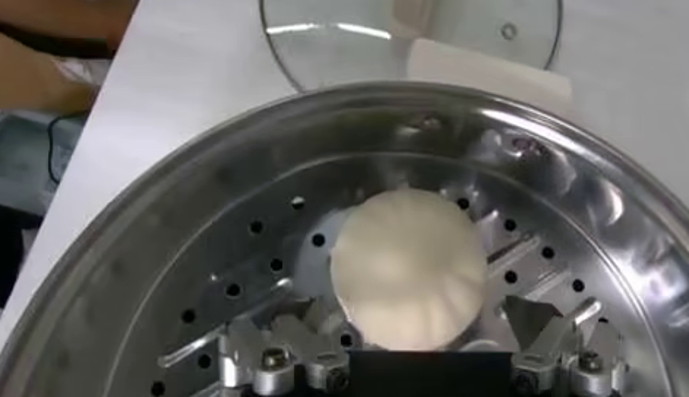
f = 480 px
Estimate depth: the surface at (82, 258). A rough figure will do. Around 0.19 meters.
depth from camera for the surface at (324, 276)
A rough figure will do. Around 0.25 meters.
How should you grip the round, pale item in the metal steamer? Gently, by its sides, without squashing it.
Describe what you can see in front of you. My gripper is over a shiny metal steamer with holes in its base and a round, pale bun in it, with a glass lid lying on the white table behind.
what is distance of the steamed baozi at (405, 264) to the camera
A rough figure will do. Around 0.22 meters.
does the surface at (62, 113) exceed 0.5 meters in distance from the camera Yep.
